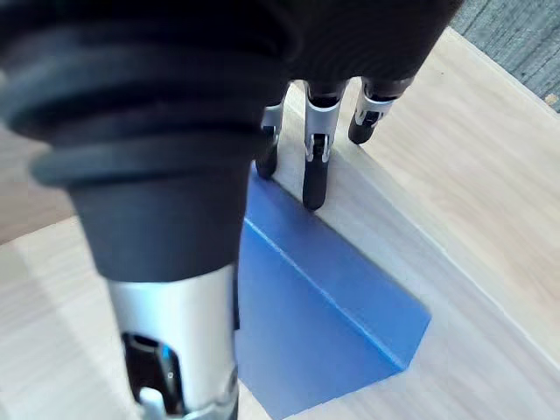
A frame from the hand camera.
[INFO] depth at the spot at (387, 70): 82 mm
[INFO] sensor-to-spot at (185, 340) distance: 63 mm
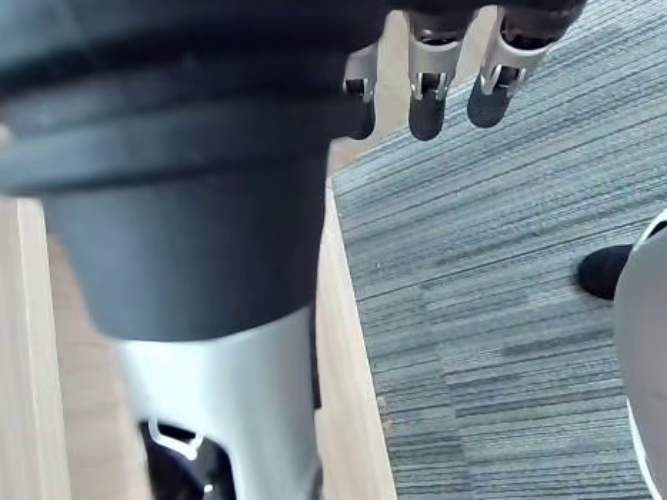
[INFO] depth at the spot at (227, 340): 64 mm
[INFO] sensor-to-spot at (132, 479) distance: 360 mm
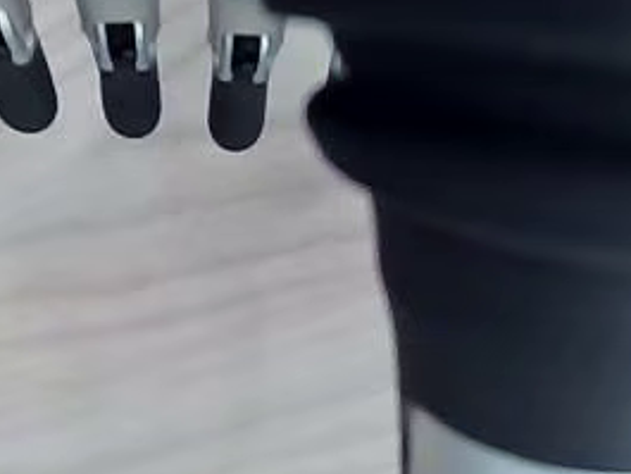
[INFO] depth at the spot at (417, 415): 69 mm
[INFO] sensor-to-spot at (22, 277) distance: 277 mm
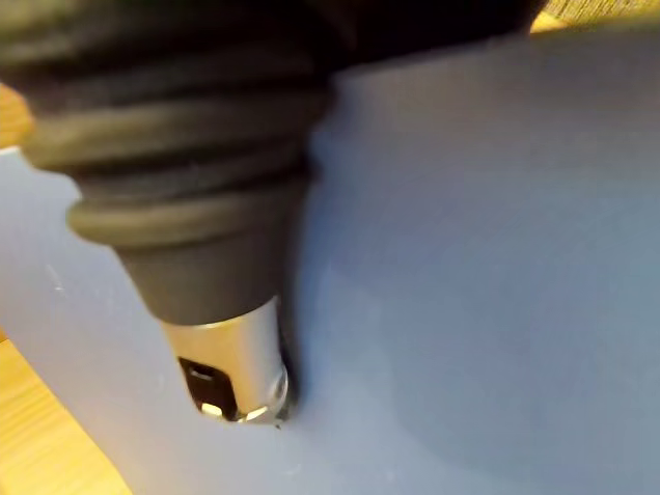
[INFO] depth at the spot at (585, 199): 66 mm
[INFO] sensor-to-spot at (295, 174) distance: 69 mm
